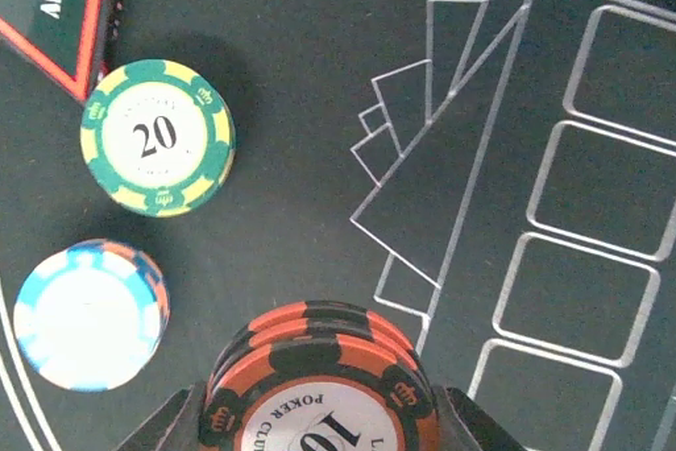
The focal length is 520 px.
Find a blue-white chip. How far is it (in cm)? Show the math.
Pixel: (90, 318)
Edge pixels: (23, 285), (153, 352)
Span in the image = √((153 − 23)² + (352 − 285)²) = 146 px
Actual span ≈ 4.0 cm
Depth = focal length × actual span ÷ span in the image = 520 × 4.0 ÷ 146 = 14.2 cm
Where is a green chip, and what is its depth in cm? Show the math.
Pixel: (157, 131)
Edge pixels: (101, 81), (213, 193)
Span in the image = √((213 − 101)² + (193 − 81)²) = 158 px
Actual span ≈ 4.2 cm
Depth = focal length × actual span ÷ span in the image = 520 × 4.2 ÷ 158 = 13.8 cm
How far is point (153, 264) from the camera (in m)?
0.15
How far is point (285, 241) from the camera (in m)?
0.16
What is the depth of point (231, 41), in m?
0.15
